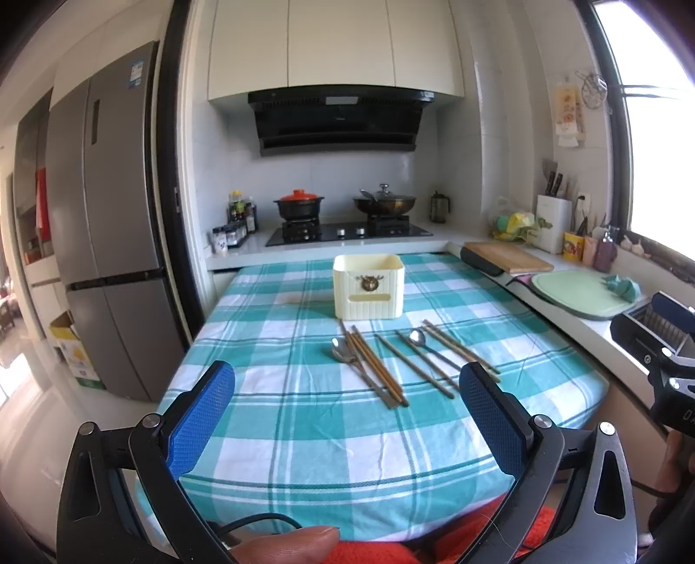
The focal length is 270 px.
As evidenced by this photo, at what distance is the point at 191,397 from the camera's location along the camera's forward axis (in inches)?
3.08

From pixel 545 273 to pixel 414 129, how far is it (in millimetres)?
1067

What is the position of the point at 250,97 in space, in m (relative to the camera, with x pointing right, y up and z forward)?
(-0.426, 0.855, 0.934)

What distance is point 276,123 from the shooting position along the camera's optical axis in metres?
1.17

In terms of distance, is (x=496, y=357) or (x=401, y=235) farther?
(x=401, y=235)

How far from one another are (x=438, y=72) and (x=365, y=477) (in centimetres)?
154.8

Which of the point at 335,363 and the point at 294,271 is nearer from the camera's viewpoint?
the point at 335,363

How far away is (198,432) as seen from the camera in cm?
7.4

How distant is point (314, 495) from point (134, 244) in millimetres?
1132

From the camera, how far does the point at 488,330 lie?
0.55 meters

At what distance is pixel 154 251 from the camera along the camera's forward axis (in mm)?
887

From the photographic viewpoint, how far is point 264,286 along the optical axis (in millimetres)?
848

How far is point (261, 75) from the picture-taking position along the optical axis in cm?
89.3

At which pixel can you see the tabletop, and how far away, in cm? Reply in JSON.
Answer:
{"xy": [304, 434], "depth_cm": 33.7}

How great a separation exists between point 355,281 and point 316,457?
0.38 m

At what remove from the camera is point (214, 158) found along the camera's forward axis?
42.92 inches

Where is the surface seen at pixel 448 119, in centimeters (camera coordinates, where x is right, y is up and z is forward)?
(59.6, 97.6, 125.6)

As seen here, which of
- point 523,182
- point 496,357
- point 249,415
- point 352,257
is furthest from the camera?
point 523,182
